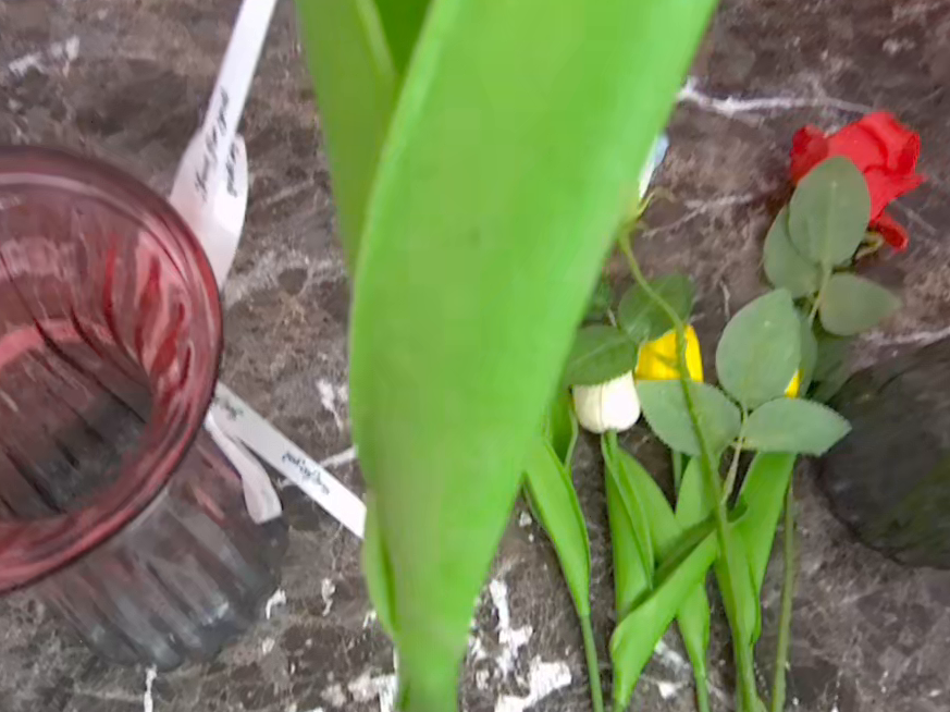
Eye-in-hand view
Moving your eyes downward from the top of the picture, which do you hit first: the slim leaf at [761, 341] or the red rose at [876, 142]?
the red rose
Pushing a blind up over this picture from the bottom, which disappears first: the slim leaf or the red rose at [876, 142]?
the slim leaf
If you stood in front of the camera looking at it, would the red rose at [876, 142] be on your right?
no
